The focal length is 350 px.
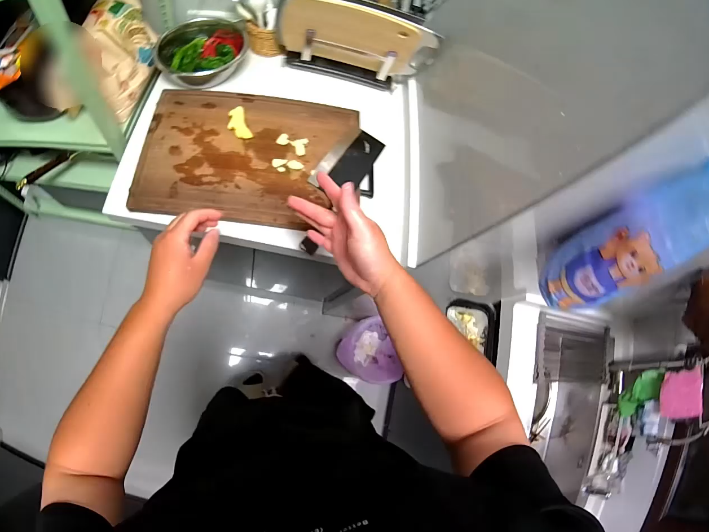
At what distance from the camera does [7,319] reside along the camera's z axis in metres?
0.829

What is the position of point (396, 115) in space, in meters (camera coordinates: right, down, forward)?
(0.112, -0.349, 0.759)

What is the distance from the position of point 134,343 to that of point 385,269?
0.277 m

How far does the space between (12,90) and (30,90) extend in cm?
6.2

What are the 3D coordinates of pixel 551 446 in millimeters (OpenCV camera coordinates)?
(689, 571, 904)

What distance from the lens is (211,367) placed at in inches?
43.00

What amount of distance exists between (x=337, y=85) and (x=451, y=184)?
1.138 ft

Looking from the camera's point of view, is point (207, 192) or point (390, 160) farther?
point (390, 160)

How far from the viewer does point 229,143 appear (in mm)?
603

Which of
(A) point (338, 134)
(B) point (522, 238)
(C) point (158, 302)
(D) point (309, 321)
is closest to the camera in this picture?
(C) point (158, 302)

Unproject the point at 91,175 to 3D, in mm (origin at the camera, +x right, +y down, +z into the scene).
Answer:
(-762, -280, 785)

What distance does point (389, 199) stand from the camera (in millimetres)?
696

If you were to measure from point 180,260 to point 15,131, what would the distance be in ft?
2.214

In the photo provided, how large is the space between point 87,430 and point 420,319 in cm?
35.6

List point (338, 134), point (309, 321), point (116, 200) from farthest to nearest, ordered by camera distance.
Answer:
point (309, 321) → point (338, 134) → point (116, 200)

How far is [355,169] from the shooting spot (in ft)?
2.210

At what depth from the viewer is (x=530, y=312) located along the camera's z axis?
75.0cm

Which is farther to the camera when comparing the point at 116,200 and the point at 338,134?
the point at 338,134

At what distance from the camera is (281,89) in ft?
2.244

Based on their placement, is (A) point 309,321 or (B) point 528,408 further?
(A) point 309,321

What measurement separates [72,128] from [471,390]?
0.889 m

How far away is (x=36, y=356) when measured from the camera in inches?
34.84

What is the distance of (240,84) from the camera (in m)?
0.661
